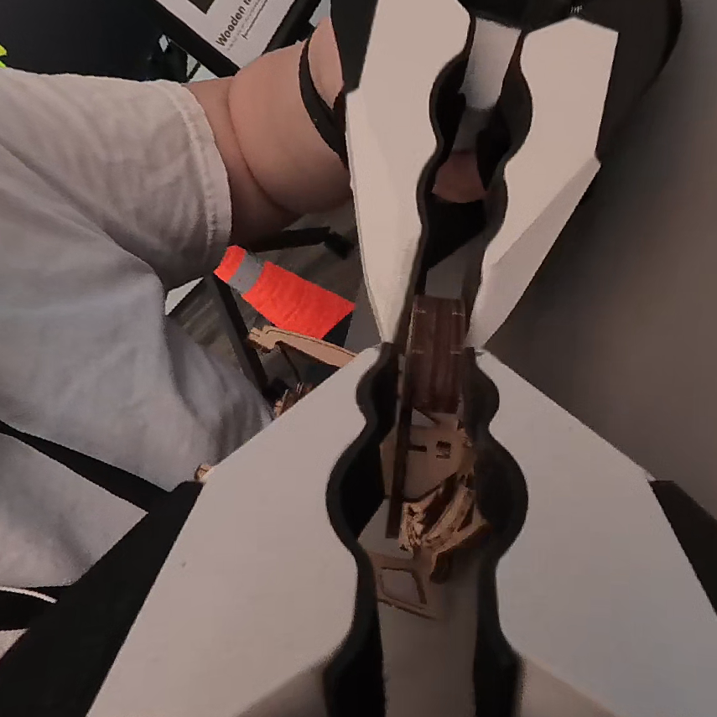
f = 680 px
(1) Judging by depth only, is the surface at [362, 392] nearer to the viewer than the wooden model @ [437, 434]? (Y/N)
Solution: Y
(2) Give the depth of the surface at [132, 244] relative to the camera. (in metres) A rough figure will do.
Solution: Roughly 0.41 m from the viewpoint.
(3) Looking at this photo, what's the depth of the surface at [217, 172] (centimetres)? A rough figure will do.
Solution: Somewhere near 42 cm.
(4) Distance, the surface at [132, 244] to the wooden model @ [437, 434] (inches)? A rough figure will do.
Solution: About 12 in, straight-line.
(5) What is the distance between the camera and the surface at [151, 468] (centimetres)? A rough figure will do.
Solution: 32 cm or so.
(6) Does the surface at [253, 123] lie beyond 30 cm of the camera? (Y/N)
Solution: Y
